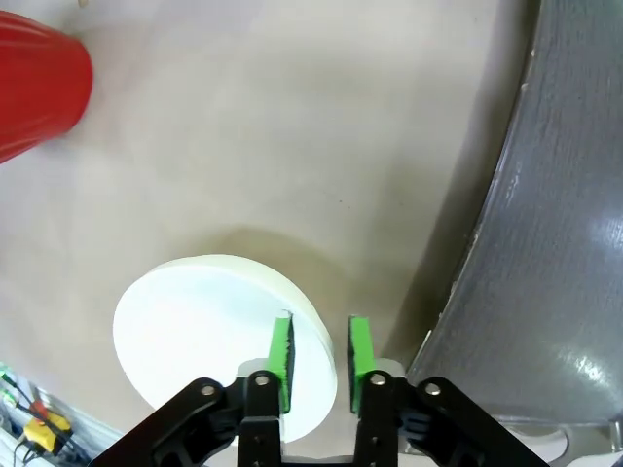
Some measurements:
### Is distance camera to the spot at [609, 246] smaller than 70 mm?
no

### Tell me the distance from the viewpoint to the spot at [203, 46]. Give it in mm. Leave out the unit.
148

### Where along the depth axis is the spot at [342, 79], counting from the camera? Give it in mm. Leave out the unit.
149

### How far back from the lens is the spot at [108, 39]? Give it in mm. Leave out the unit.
148

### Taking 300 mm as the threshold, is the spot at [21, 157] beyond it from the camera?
no

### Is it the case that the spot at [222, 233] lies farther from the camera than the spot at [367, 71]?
yes

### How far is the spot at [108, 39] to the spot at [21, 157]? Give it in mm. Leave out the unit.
107

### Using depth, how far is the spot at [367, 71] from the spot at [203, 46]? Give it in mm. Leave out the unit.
80

